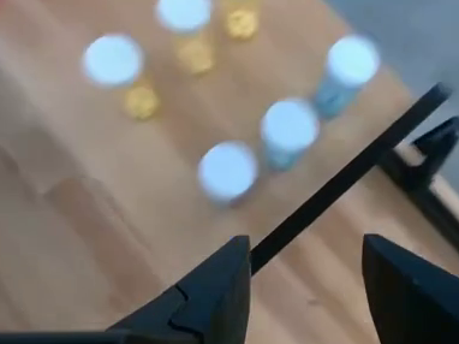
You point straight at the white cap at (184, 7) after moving 5.8 cm left and 7.1 cm up.
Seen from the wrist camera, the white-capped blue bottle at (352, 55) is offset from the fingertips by 2.9 cm right.
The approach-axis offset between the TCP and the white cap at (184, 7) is 12.3 cm.
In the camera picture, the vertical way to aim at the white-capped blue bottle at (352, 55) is up.
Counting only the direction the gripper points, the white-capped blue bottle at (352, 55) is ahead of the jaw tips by 11.8 cm.
